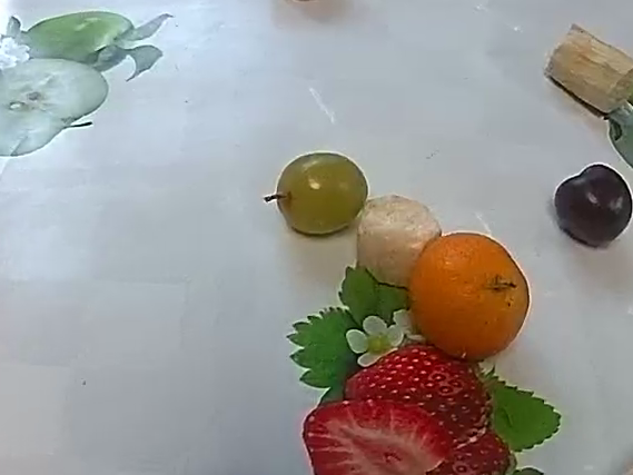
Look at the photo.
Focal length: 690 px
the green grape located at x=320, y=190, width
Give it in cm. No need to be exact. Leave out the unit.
3
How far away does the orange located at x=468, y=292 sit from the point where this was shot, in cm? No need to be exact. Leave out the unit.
18
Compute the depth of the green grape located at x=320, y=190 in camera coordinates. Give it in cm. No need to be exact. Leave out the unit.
20
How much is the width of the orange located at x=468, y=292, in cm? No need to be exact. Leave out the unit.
3
